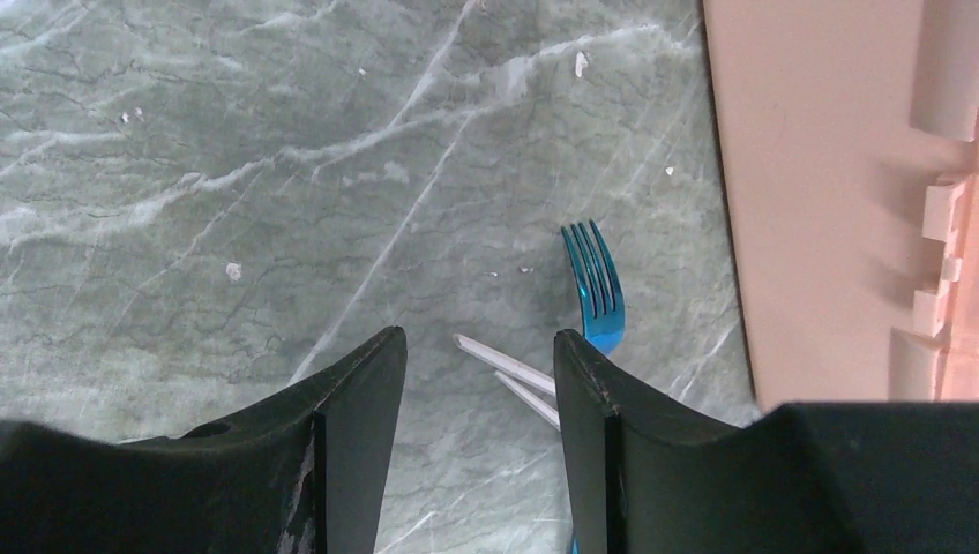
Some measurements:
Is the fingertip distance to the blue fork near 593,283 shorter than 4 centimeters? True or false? False.
